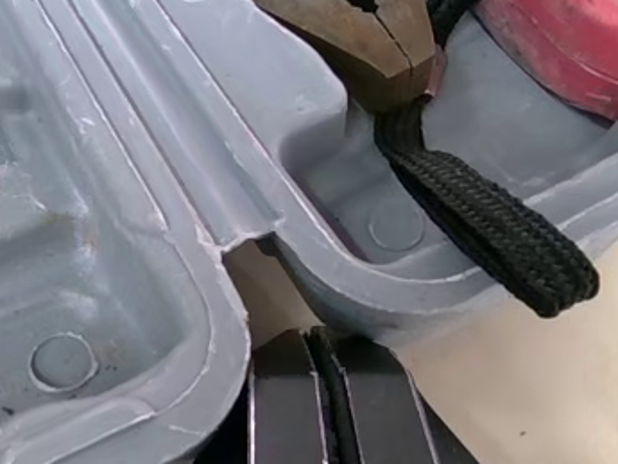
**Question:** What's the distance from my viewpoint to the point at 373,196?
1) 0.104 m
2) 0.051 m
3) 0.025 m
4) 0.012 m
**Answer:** 1) 0.104 m

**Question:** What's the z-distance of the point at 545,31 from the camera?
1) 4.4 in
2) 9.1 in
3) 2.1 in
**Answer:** 1) 4.4 in

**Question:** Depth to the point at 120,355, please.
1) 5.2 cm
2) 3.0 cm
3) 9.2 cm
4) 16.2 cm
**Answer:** 3) 9.2 cm

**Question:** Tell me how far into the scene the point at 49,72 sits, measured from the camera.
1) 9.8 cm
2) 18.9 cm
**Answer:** 1) 9.8 cm

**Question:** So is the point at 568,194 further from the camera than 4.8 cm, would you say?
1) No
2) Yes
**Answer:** 2) Yes

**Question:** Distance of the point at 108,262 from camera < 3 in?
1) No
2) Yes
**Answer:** 1) No

